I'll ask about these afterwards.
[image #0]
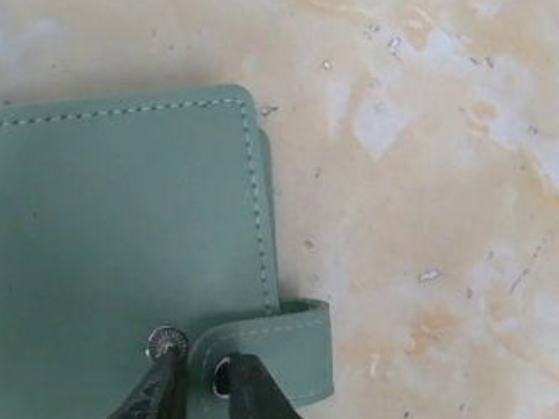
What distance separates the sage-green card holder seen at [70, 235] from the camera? 14 cm
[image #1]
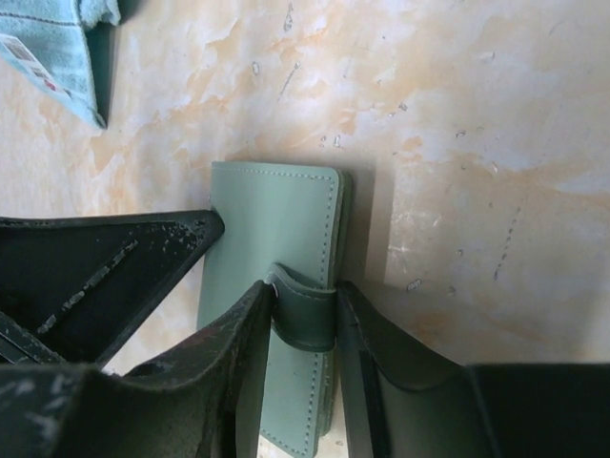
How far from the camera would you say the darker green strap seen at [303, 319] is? 14 cm
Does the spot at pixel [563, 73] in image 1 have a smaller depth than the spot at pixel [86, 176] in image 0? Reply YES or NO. YES
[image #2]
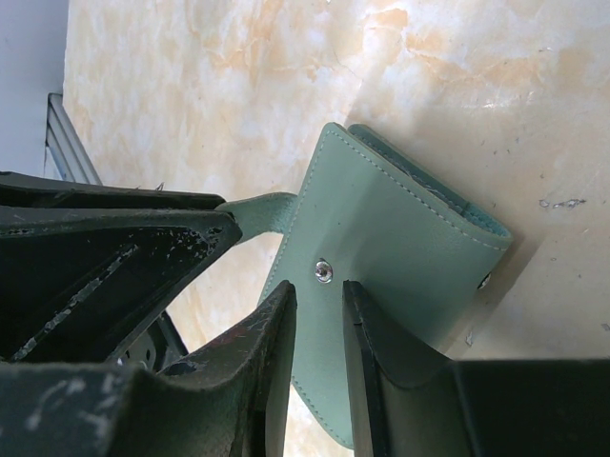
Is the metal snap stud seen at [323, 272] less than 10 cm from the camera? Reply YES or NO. NO
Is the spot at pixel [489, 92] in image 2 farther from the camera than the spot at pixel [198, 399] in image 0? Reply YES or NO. NO
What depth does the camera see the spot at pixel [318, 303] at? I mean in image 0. 17 cm
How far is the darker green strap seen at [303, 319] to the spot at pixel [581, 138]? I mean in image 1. 10 cm
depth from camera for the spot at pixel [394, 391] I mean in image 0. 19 cm
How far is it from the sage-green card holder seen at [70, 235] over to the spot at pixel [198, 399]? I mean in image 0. 4 cm
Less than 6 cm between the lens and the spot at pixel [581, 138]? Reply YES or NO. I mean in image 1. NO
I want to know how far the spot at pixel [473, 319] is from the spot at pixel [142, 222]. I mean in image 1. 13 cm
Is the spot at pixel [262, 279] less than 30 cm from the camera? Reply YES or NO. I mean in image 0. YES
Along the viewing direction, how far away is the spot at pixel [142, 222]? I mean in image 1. 17 cm
